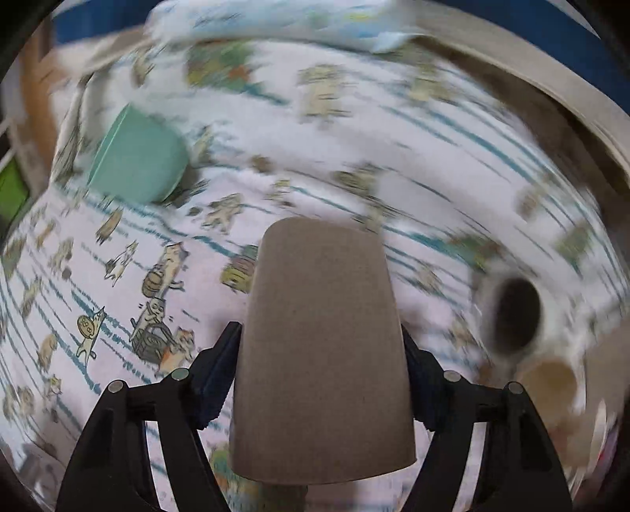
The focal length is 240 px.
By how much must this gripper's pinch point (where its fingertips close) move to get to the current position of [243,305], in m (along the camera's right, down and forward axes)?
(-0.049, -0.005, 0.034)

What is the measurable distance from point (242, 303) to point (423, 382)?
13.1 cm

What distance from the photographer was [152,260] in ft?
0.541

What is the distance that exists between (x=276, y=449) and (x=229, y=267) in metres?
0.145

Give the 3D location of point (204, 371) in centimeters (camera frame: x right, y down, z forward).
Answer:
(-3.8, 3.7, 7.1)

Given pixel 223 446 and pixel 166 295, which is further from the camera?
pixel 166 295

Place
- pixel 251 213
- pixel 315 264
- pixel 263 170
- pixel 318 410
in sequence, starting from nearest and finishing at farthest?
pixel 318 410
pixel 315 264
pixel 251 213
pixel 263 170

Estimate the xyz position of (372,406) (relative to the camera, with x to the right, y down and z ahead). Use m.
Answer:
(0.018, 0.044, 0.064)

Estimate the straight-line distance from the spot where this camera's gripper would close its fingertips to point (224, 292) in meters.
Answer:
0.075

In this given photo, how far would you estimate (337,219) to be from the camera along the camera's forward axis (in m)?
0.221

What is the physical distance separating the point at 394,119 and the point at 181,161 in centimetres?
20.3

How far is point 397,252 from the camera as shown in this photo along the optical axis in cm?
21.6

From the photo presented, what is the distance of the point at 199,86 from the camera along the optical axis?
0.571 ft

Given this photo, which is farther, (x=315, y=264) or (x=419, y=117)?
(x=419, y=117)

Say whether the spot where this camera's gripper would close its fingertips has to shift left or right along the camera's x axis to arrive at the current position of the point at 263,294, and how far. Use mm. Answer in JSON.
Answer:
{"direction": "left", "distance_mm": 19}

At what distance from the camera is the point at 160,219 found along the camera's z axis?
0.613 ft

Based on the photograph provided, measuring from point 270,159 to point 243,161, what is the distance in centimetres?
3.1

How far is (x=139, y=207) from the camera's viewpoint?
19.2 cm

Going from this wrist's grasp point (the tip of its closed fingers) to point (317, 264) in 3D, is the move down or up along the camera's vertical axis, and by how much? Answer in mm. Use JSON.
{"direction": "up", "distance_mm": 34}

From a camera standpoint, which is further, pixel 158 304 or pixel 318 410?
pixel 158 304

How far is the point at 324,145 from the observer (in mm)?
193

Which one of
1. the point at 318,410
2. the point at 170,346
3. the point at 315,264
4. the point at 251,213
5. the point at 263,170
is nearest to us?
the point at 318,410

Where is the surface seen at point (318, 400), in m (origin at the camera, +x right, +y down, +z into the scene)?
(0.001, 0.041, 0.064)

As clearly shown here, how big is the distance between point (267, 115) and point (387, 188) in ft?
0.433

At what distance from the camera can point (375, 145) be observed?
0.592 ft

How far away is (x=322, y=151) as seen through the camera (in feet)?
0.654

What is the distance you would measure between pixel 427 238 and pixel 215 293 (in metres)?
0.208
